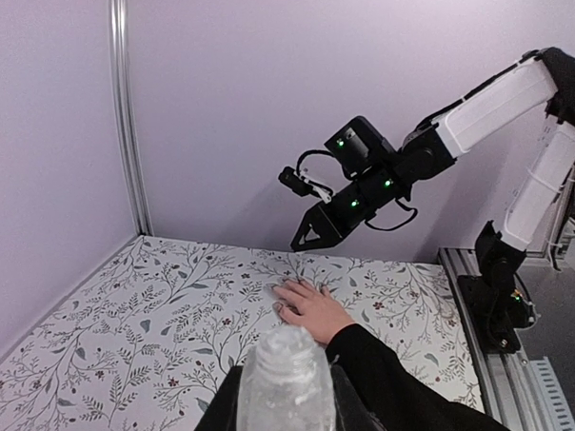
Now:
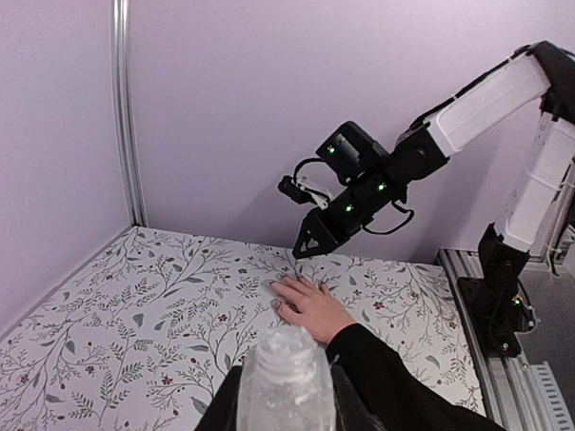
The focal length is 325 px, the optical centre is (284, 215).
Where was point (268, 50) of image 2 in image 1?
[263, 60]
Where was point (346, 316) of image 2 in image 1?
[346, 317]
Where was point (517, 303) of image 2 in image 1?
[517, 299]
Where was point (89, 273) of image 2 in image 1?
[97, 282]
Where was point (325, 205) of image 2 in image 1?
moved
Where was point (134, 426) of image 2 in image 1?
[142, 426]
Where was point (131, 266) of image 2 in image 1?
[138, 275]
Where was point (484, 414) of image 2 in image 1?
[482, 410]
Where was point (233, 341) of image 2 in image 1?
[237, 343]
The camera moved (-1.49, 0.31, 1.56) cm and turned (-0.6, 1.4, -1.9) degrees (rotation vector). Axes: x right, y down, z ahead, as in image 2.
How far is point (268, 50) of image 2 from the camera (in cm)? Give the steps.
Same point in image 1: (263, 60)
Lens distortion: too large to triangulate
Estimated depth ≈ 57.7 cm
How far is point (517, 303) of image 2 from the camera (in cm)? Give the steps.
Same point in image 1: (517, 299)
Lens distortion: too large to triangulate
Estimated depth ≈ 46.7 cm
